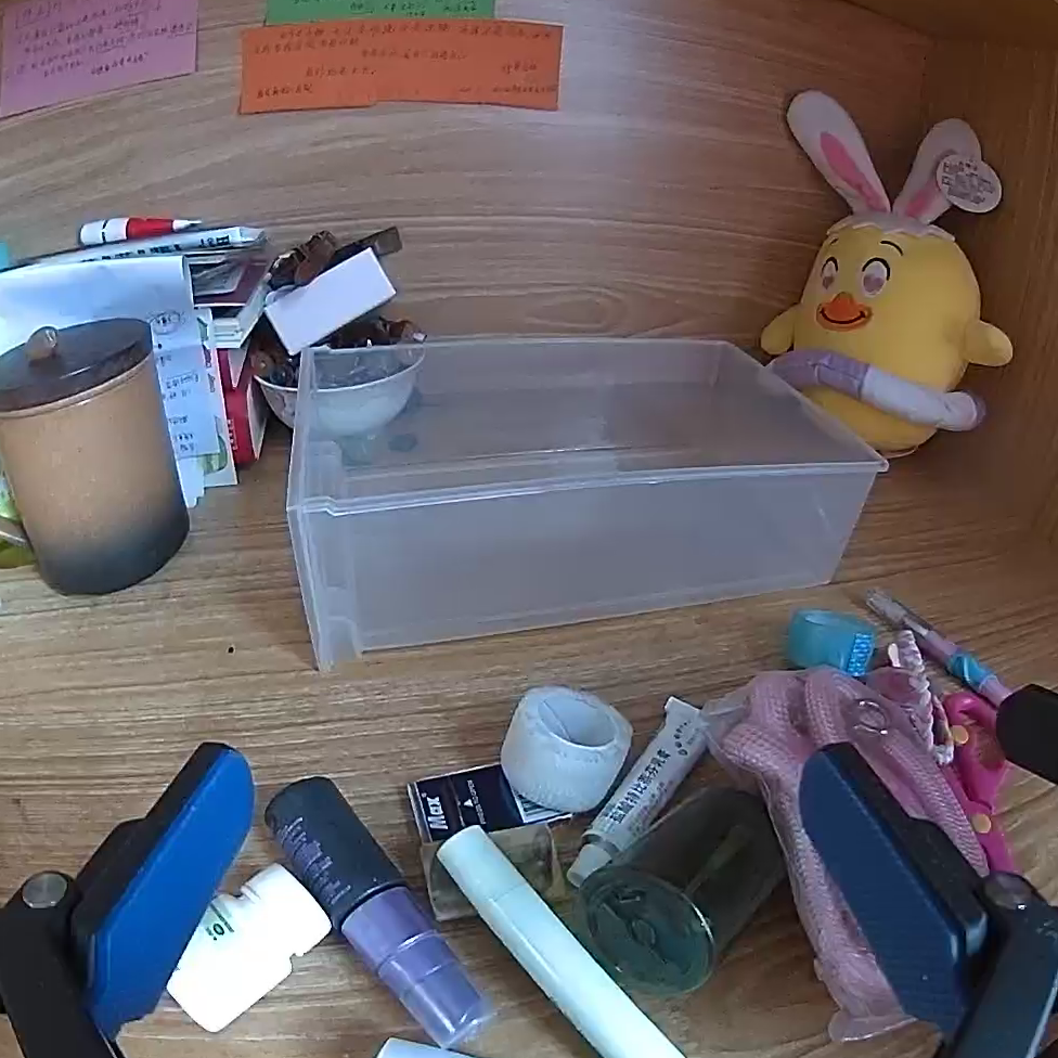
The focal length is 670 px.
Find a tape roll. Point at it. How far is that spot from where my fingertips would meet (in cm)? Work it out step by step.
Where the fingertips would meet: at (526, 734), depth ≈ 13.1 cm
Tape roll: at (567, 743), depth ≈ 19.5 cm
Ahead = object depth − fingertip depth = 19.5 − 13.1 = 6.4 cm
Right of the fingertips ≈ 1.2 cm
Down from the fingertips ≈ 2.0 cm
Straight-line distance = √(ahead² + right² + down²) = √(6.4² + 1.2² + 2.0²) = 6.8 cm
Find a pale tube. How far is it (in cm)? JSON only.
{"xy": [501, 894], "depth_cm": 16.0}
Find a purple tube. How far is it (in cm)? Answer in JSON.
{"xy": [332, 851], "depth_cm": 16.6}
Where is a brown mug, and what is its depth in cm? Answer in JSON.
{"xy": [79, 435], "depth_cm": 23.0}
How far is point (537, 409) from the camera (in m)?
0.386
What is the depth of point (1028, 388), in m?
0.373
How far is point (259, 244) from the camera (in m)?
0.310
